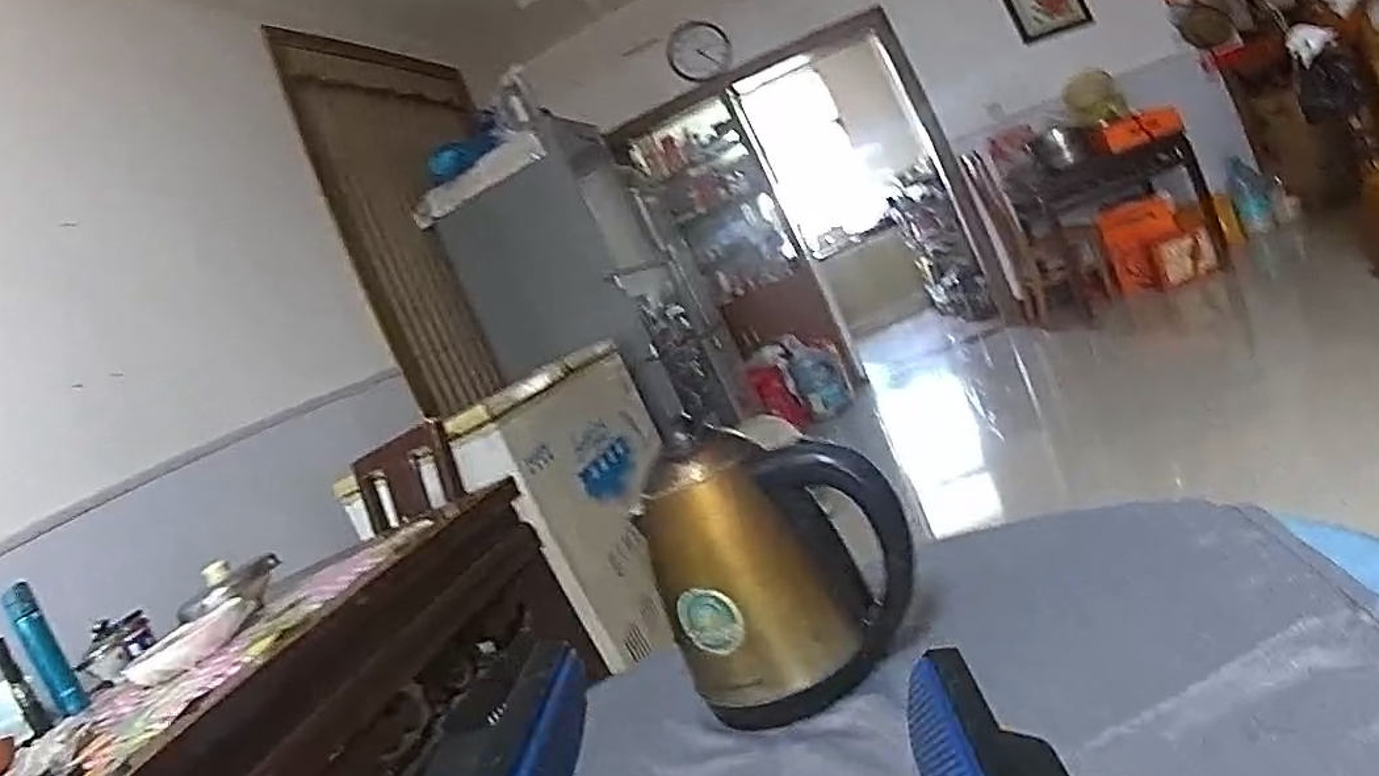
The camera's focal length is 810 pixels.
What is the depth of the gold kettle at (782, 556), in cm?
59.1
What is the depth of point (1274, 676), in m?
0.361
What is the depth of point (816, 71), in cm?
443.9
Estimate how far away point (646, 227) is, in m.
3.765
